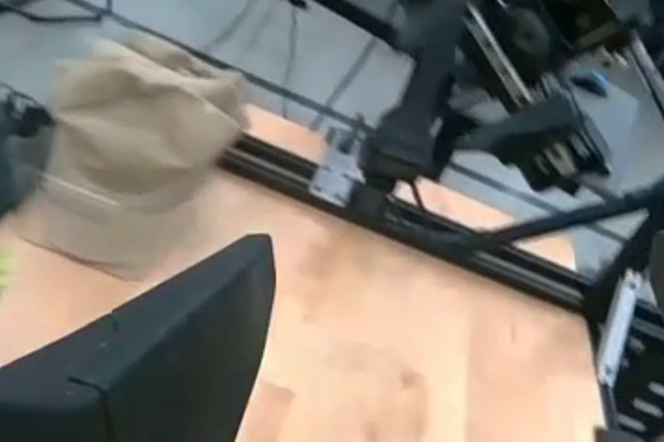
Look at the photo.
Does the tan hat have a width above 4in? Yes
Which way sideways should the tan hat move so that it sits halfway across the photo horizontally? Right
